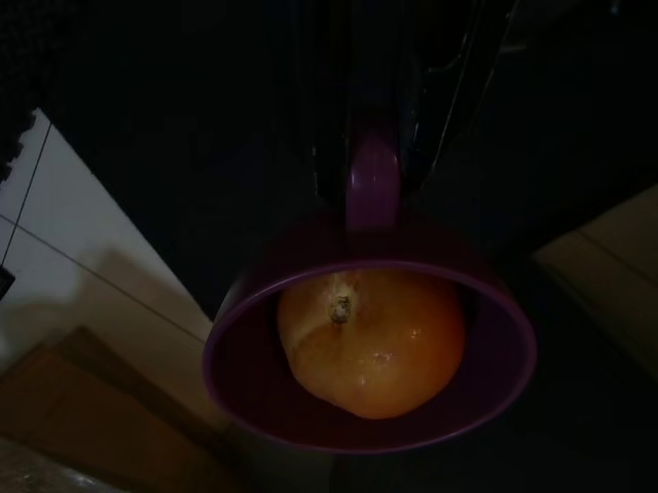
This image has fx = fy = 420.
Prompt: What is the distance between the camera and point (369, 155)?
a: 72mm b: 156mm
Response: a

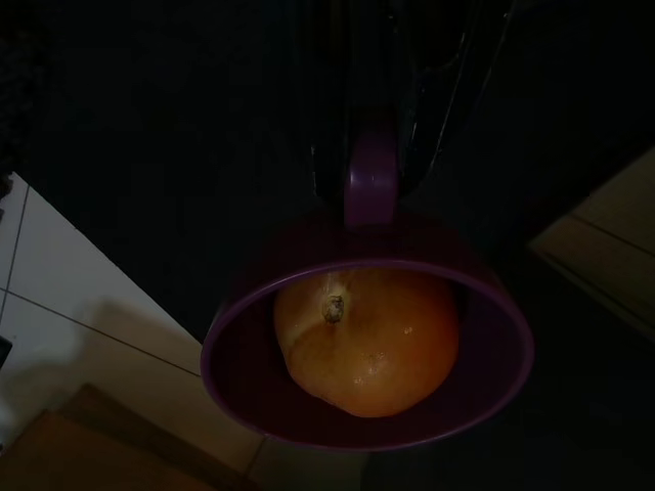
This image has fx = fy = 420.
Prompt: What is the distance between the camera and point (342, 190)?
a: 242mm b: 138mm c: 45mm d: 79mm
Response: d

